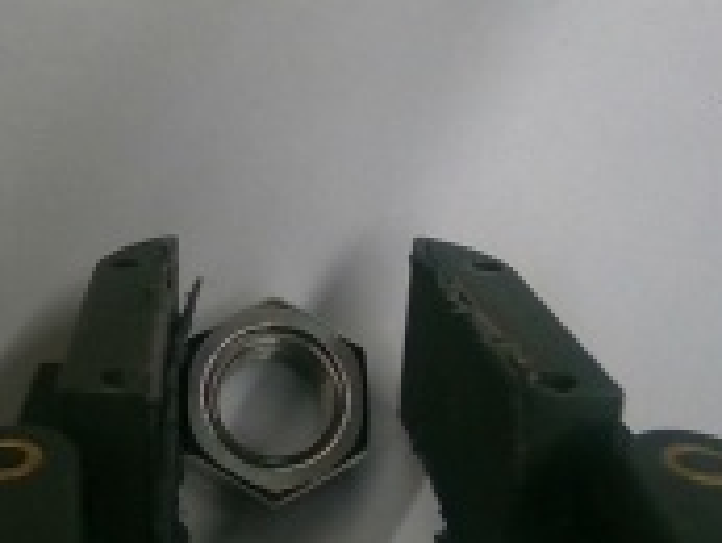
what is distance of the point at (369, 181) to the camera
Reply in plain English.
Roughly 12.1 centimeters from the viewpoint.
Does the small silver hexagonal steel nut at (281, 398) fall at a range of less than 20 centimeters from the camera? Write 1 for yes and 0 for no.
1
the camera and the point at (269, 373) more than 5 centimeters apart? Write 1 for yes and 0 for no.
1
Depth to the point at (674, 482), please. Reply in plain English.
6.8 centimeters or so.
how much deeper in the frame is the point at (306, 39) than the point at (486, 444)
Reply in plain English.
My estimate is 4.8 centimeters.
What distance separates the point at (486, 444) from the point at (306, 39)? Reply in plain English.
It's about 7.0 centimeters.
